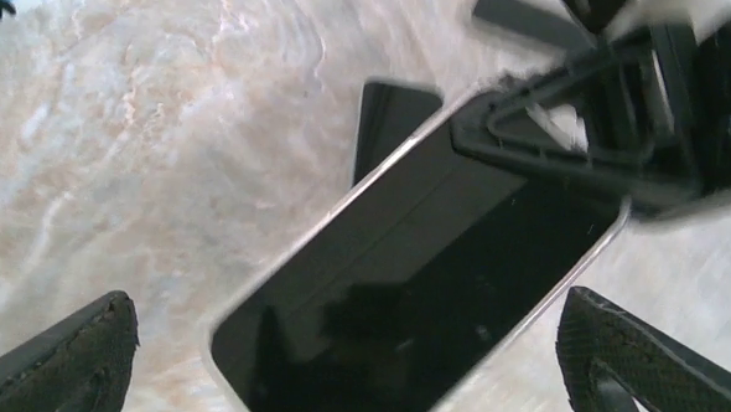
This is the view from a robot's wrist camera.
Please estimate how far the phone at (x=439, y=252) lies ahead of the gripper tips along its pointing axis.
6.5 centimetres
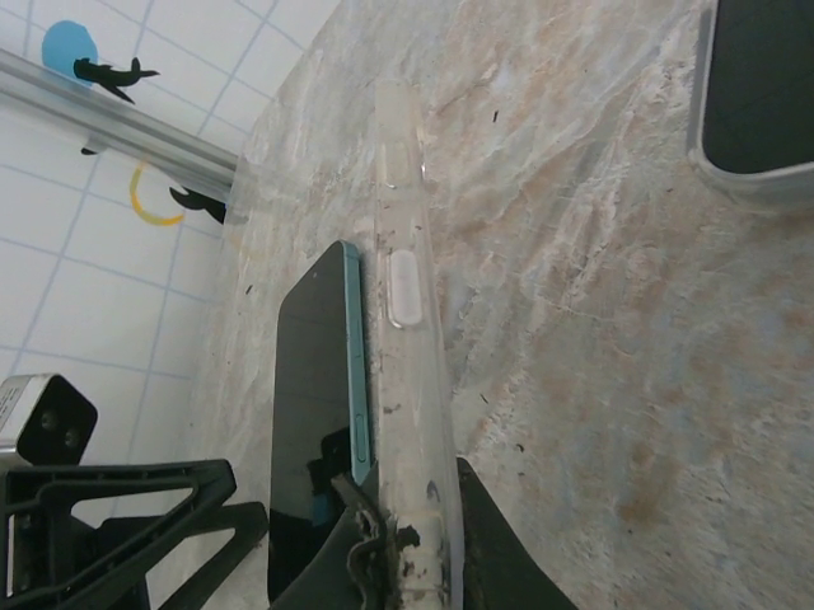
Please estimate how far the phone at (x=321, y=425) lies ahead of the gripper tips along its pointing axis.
8.6 centimetres
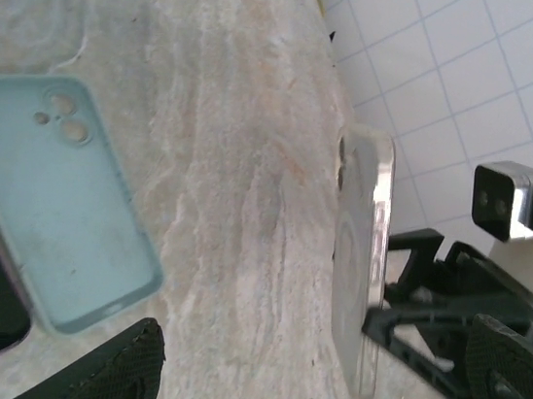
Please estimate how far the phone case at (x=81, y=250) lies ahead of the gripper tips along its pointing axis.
11.9 centimetres
